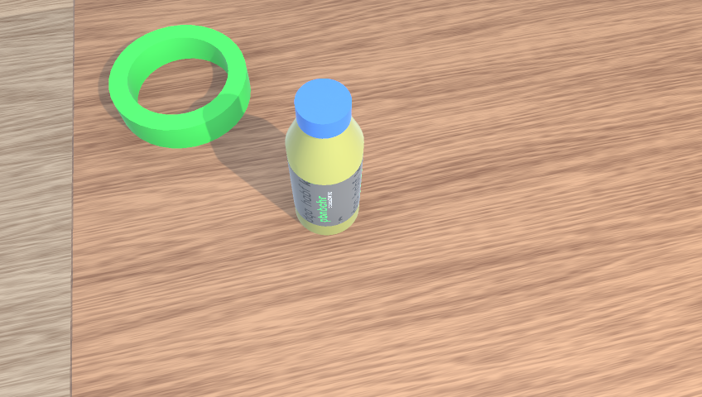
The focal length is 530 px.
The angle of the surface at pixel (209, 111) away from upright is 90°.
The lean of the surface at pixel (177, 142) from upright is 0°.
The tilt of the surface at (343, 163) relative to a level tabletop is 68°.
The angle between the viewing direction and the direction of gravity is 28°.
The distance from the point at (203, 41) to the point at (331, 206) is 191 mm.
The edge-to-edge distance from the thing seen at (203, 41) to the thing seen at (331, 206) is 78 mm.
